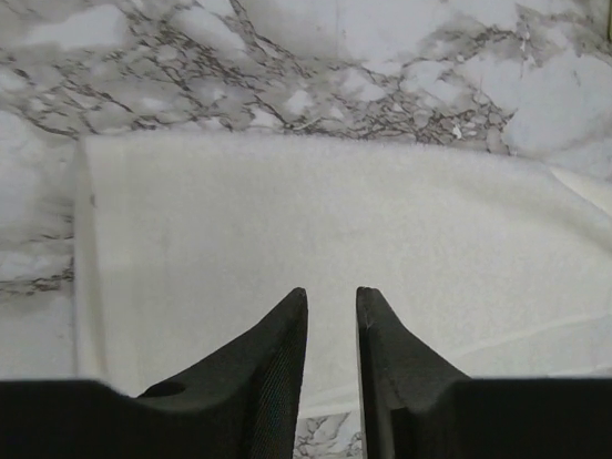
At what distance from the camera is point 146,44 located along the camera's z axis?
0.229 metres

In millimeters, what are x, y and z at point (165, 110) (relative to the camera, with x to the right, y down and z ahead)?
(-65, -56, 235)

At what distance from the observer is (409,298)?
29.2cm

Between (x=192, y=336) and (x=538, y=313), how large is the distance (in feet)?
0.831

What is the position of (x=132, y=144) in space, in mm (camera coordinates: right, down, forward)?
(-79, -39, 229)

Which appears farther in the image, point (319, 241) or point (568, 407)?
point (319, 241)

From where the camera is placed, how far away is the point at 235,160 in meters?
0.247

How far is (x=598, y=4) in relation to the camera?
35.4 cm

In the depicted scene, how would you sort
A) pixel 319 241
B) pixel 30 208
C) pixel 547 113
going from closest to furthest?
pixel 30 208 → pixel 319 241 → pixel 547 113

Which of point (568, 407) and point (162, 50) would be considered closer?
point (568, 407)

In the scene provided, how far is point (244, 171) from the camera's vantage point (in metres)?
0.250

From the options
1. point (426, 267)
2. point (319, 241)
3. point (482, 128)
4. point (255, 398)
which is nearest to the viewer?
point (255, 398)

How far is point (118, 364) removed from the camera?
0.767 ft

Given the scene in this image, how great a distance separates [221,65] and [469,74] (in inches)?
6.44

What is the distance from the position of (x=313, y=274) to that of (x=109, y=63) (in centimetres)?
14.2

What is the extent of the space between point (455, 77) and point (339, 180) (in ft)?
0.356

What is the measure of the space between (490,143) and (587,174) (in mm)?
110

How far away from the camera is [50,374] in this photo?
224 mm

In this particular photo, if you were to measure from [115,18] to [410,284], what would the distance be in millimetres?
208

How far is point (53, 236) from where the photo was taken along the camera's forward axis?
0.724ft

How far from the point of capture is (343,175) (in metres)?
0.273

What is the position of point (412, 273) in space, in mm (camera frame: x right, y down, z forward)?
(66, 27, 291)

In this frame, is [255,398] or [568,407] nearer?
[568,407]
